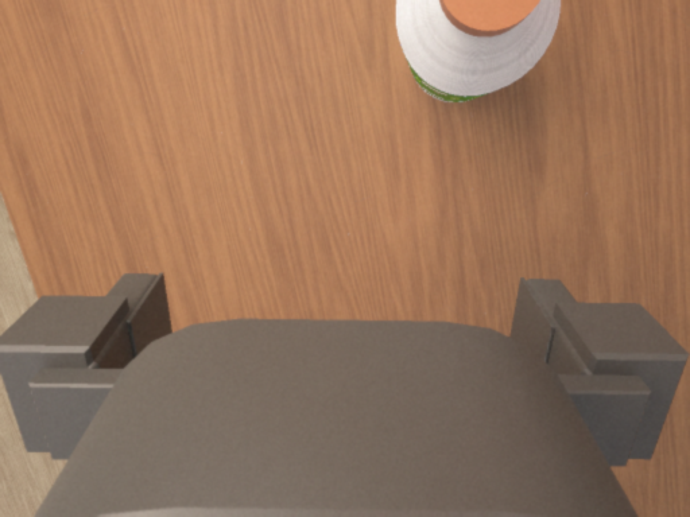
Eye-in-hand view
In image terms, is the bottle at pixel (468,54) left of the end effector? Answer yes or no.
No.

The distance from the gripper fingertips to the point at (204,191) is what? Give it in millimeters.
238 mm.

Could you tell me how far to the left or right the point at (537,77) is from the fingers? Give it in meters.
0.115 m to the right.

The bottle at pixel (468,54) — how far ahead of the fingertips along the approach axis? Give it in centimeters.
5.8 cm.

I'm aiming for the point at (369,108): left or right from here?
Right.

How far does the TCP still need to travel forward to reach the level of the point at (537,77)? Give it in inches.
7.8 in.

